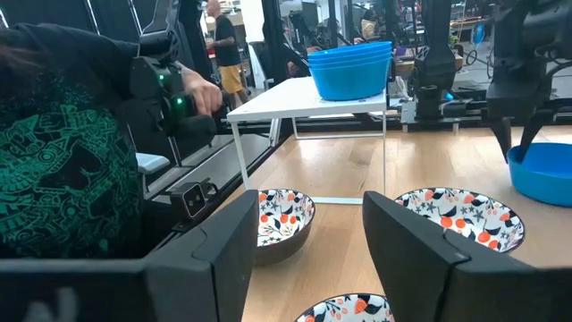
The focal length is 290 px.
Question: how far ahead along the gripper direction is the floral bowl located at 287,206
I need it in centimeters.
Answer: 25.7 centimeters

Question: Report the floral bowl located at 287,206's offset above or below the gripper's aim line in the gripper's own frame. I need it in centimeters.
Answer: down: 14.4 centimeters

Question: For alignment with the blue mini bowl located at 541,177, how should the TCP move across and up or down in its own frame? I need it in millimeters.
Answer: right: 328 millimeters and down: 98 millimeters

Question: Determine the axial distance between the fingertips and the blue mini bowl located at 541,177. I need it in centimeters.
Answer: 25.1 centimeters

